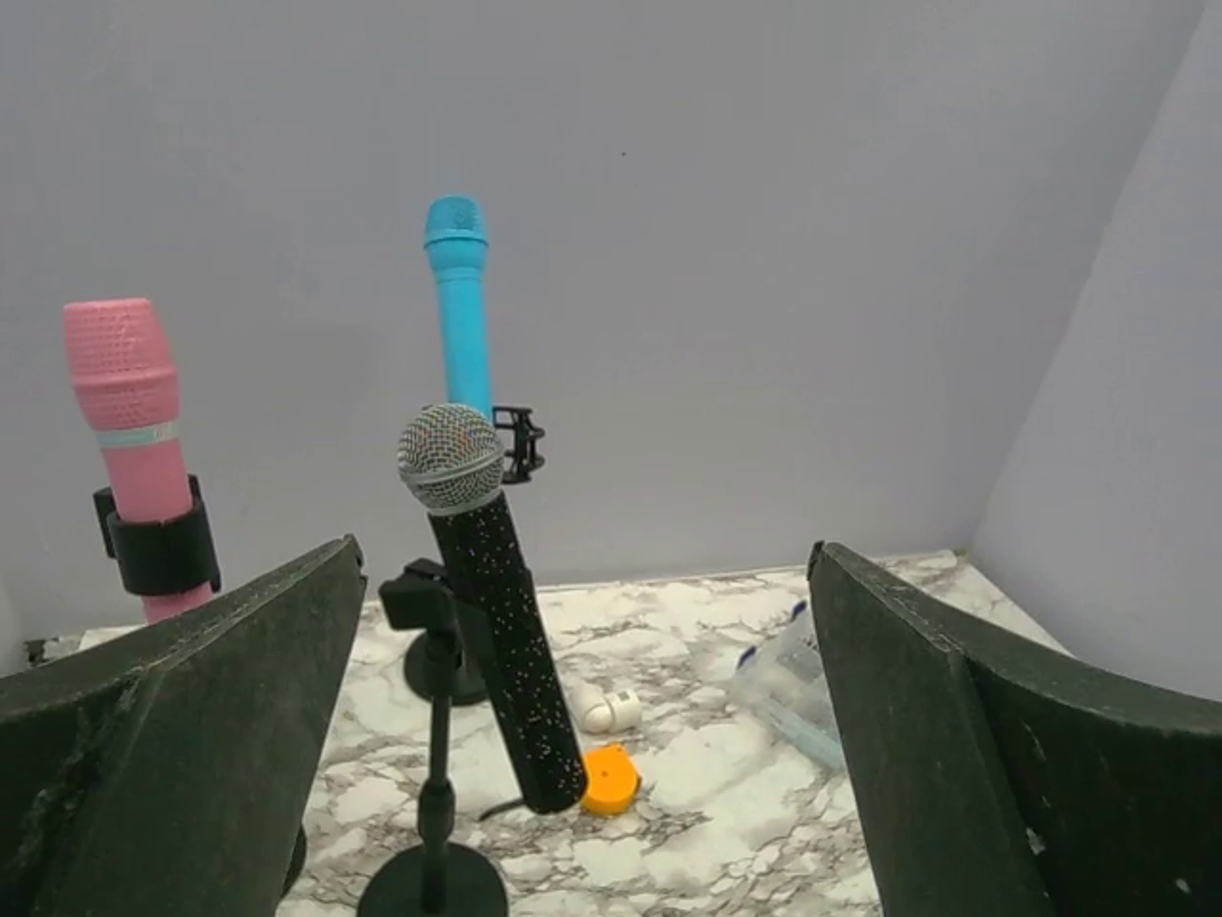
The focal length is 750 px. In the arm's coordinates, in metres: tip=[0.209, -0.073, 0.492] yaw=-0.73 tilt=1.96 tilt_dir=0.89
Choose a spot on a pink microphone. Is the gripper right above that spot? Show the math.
Pink microphone: pixel (121, 363)
Spot straight below the gripper: below the picture
Offset right in the picture ≈ -0.222 m
Offset up in the picture ≈ 0.212 m
Picture right, in the arm's axes = (cos(yaw), sin(yaw)) = (cos(-0.73), sin(-0.73)) = (0.745, -0.667)
Picture up, in the arm's axes = (-sin(yaw), cos(yaw)) = (0.667, 0.745)
Move = offset right * picture right + offset up * picture up = -0.222 * (0.745, -0.667) + 0.212 * (0.667, 0.745) = (-0.024, 0.306) m
New position = tip + move = (0.209, -0.073) + (-0.024, 0.306) = (0.185, 0.233) m
Distance to move = sqrt((-0.024)^2 + 0.306^2) = 0.307 m
Lined up (within 0.02 m)? 0.307 >= 0.02, so no
